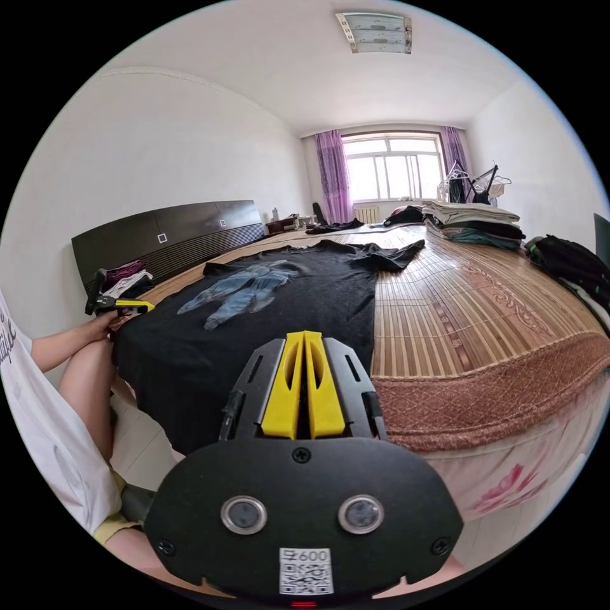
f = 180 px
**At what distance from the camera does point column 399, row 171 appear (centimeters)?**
331.7 centimeters

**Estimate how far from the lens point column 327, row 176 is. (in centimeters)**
373.5 centimeters

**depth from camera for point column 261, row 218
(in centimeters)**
269.4 centimeters

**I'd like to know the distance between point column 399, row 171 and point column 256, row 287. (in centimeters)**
519.9 centimeters

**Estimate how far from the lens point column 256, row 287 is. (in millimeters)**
497 millimeters

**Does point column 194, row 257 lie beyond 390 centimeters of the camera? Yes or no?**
no

